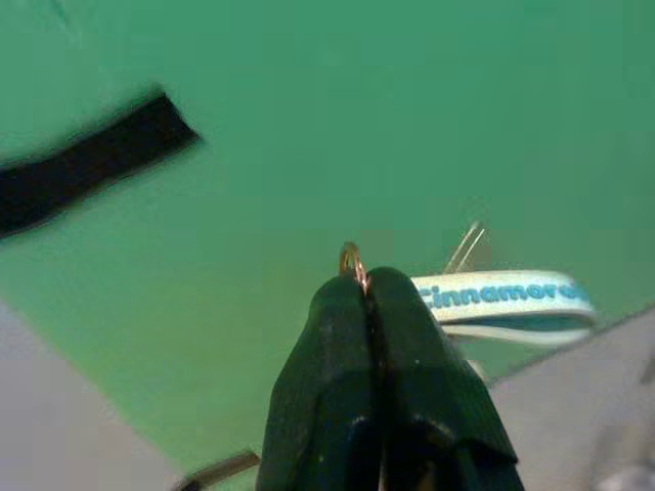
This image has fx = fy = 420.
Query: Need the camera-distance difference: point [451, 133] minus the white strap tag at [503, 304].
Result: By about 3.3 centimeters.
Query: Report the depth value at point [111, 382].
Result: I'd estimate 16.3 centimeters.
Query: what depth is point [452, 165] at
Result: The depth is 15.8 centimeters.
